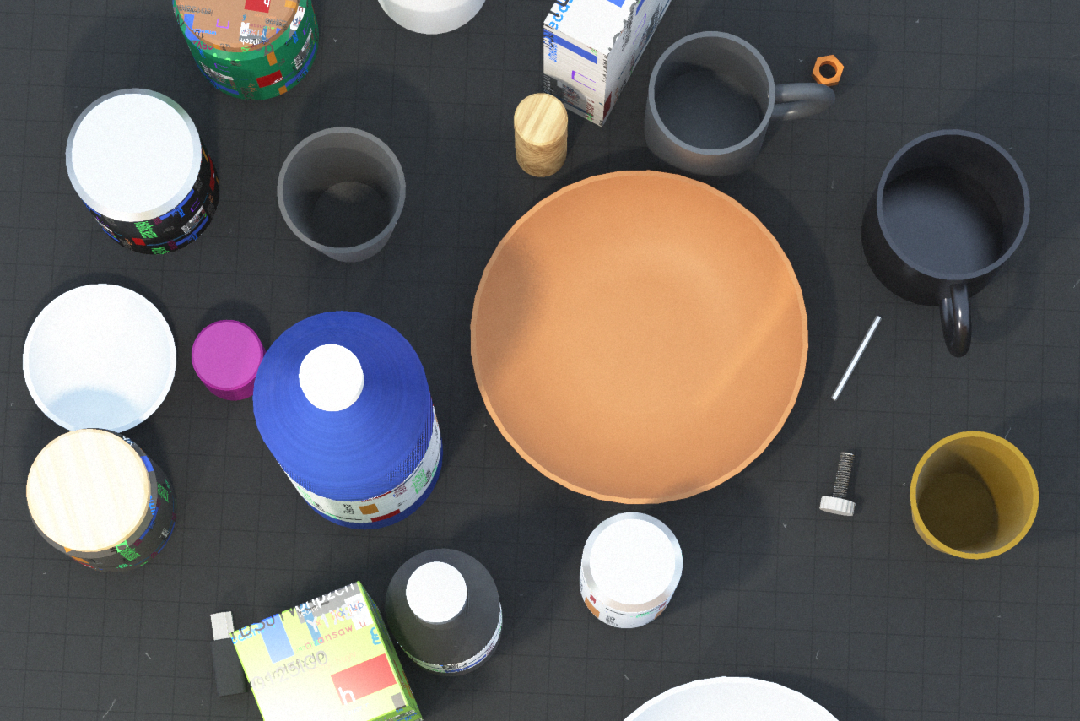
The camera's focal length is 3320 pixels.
What distance separates the can at (143, 170) from the camera?
[1] 180 cm
[2] 83 cm
Answer: [1]
I want to know how far the spot at (930, 361) is from the camera.
[1] 190 cm
[2] 278 cm
Answer: [1]
Find the real distance, not the image one, between the can at (143, 170) and the cylinder at (541, 134).
[1] 22 cm
[2] 11 cm
Answer: [1]
How far away from the viewer does the mug at (719, 106) sit?
[1] 272 cm
[2] 387 cm
[3] 192 cm
[4] 135 cm
Answer: [3]
